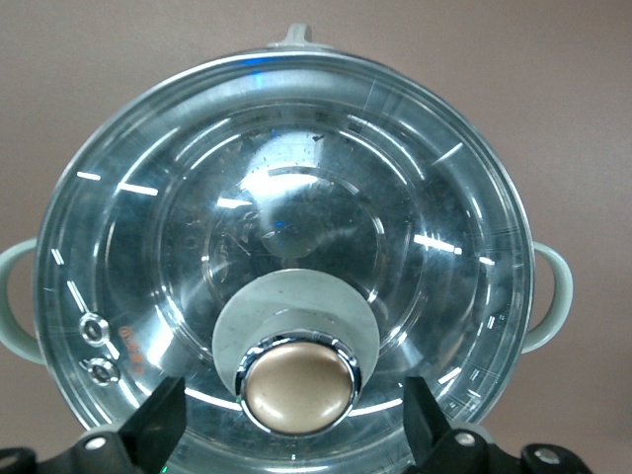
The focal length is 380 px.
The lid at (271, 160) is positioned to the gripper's left.
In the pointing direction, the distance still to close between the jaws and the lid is twenty-two millimetres.
